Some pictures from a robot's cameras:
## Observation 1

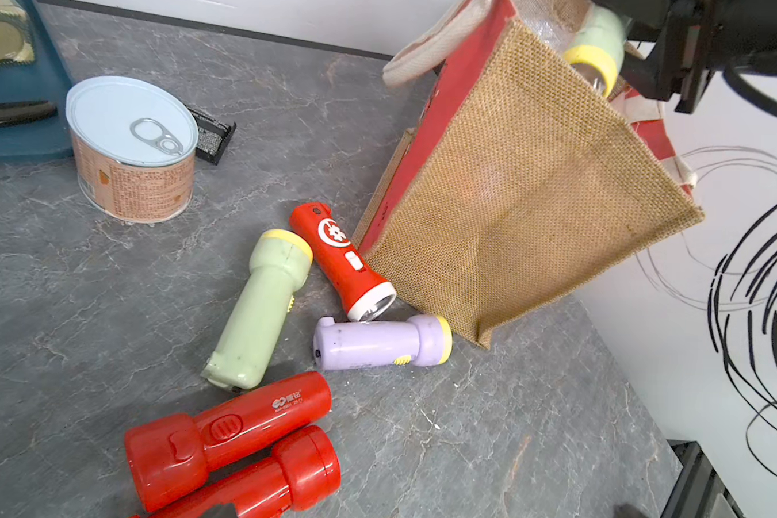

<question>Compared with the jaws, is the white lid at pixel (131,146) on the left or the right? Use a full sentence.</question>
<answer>The white lid at pixel (131,146) lies to the gripper's left.</answer>
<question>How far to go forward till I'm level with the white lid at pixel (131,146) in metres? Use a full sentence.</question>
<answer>To be level with the white lid at pixel (131,146), the gripper must still advance 0.216 m.</answer>
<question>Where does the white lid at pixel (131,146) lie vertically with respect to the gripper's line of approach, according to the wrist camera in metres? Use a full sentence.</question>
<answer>Measured in the wrist cam image, the white lid at pixel (131,146)'s vertical distance from the end effector's aim line is 0.057 m up.</answer>
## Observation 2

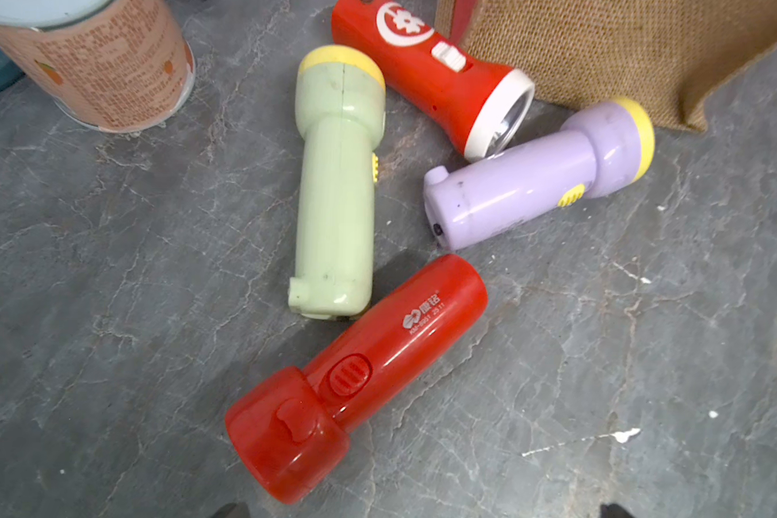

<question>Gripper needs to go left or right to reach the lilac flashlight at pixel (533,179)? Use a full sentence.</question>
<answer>The side of the gripper that the lilac flashlight at pixel (533,179) is on is the right.</answer>
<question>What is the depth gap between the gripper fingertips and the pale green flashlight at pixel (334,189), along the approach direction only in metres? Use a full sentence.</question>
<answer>For the fingertips to be even with the pale green flashlight at pixel (334,189), the arm must advance 0.120 m.</answer>
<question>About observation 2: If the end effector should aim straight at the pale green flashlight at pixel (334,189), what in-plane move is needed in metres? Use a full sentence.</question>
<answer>The alignment correction needed for the pale green flashlight at pixel (334,189) in the gripper's own frame is 0.041 m to the left and 0.049 m up.</answer>
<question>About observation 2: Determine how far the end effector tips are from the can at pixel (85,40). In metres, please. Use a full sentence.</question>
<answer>The gap from the gripper tips to the can at pixel (85,40) is around 0.219 m.</answer>
